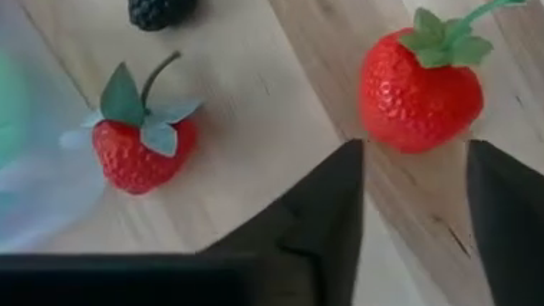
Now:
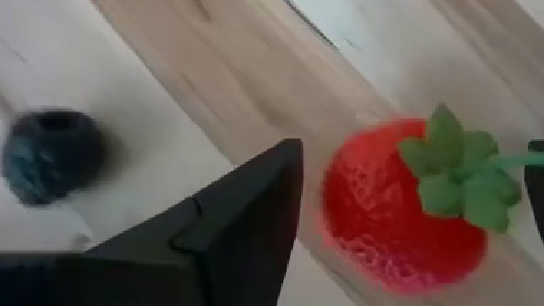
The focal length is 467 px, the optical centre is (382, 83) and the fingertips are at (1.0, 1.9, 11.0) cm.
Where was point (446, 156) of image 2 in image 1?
[433, 38]
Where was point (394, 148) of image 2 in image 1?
[398, 41]
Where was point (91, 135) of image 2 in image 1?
out of view
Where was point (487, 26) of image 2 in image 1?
out of view
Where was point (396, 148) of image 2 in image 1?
[399, 39]
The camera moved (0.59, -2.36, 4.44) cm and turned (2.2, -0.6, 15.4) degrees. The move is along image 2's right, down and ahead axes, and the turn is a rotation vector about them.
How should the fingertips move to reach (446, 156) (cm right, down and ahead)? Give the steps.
Match in image 1: (433, 38)
Lens distortion: small
Corrected for the turn = (433, 38) rotated by (-2.2, 0.6, -15.4) degrees = (426, 43)
Shift in y = 43 − 156 = -113 px
Pixels from centre = 43 − 83 = -40 px
Depth = (focal length × move down − pixels from centre × move ahead) ÷ shift = (467 × (-2.36) − (-40) × 4.44) ÷ (-113) = (-1102.12 − (-177.6)) ÷ (-113) = -924.52 ÷ (-113) = 8.2 cm
Right of the camera = (x − centre x) × depth ÷ focal length = (446 − 382) × 8.2 ÷ 467 = 1.1 cm
Down from the camera = (y − centre y) × depth ÷ focal length = (156 − 83) × 8.2 ÷ 467 = 1.3 cm
Offset = (right, down, depth) − fingertips = (1.1, 1.3, 8.2) − (1.0, 1.9, 11.0) = (0.1, -0.6, -2.8) cm
Between the fingers? maybe
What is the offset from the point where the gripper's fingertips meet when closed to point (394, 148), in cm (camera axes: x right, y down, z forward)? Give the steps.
Match in image 1: (398, 41)
Lens distortion: small
Corrected for the turn = (398, 41) rotated by (-2.2, 0.6, -15.4) degrees = (393, 55)
Shift in y = 55 − 148 = -93 px
Pixels from centre = 55 − 83 = -28 px
Depth = (focal length × move down − pixels from centre × move ahead) ÷ shift = (467 × (-2.36) − (-28) × 4.44) ÷ (-93) = (-1102.12 − (-124.32)) ÷ (-93) = -977.8 ÷ (-93) = 10.5 cm
Right of the camera = (x − centre x) × depth ÷ focal length = (394 − 382) × 10.5 ÷ 467 = 0.3 cm
Down from the camera = (y − centre y) × depth ÷ focal length = (148 − 83) × 10.5 ÷ 467 = 1.5 cm
Offset = (right, down, depth) − fingertips = (0.3, 1.5, 10.5) − (1.0, 1.9, 11.0) = (-0.7, -0.4, -0.5) cm
Between the fingers? yes
